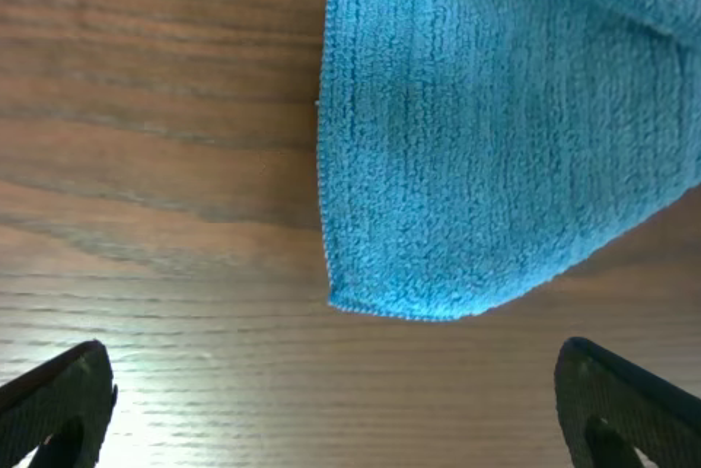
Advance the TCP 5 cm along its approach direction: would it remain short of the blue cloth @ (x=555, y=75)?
Yes

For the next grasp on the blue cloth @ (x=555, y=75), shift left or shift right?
Confirmed: right.

